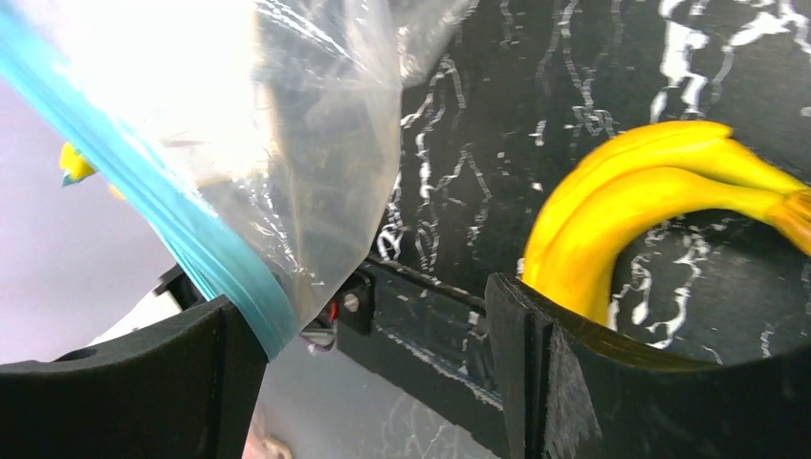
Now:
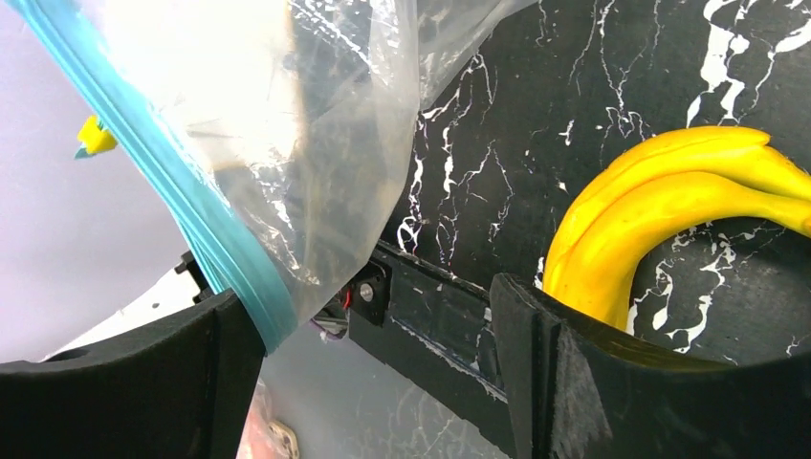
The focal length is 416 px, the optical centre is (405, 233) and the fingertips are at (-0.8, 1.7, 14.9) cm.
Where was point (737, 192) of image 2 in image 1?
[703, 185]
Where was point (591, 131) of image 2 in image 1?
[561, 130]
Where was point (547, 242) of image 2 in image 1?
[525, 243]
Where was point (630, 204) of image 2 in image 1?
[602, 201]
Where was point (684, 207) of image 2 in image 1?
[653, 202]
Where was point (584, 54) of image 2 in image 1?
[551, 54]
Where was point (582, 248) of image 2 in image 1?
[558, 247]
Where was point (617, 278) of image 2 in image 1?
[594, 275]
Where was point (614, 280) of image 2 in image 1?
[591, 277]
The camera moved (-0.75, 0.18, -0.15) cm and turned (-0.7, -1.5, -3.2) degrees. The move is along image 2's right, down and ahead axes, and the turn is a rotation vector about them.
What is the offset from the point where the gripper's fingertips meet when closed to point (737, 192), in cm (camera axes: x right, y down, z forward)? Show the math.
In image 1: (703, 185)
Lens distortion: small, but the parallax is too slight for a reliable depth
Depth ≈ 17.0 cm
Right of the camera ≈ 13.8 cm
Down from the camera ≈ -1.7 cm
Offset = (right, down, depth) − fingertips = (13.8, -1.7, 17.0) − (-0.8, 1.7, 14.9) = (14.6, -3.4, 2.1) cm
Between the fingers? no
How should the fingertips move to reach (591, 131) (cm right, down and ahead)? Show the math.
In image 1: (561, 130)
Lens distortion: small, but the parallax is too slight for a reliable depth
Depth ≈ 25.6 cm
Right of the camera = (x − centre x) × depth / focal length = (591 − 405) × 25.6 / 416 = 11.4 cm
Down from the camera = (y − centre y) × depth / focal length = (131 − 233) × 25.6 / 416 = -6.3 cm
Offset = (right, down, depth) − fingertips = (11.4, -6.3, 25.6) − (-0.8, 1.7, 14.9) = (12.2, -8.0, 10.7) cm
Between the fingers? no
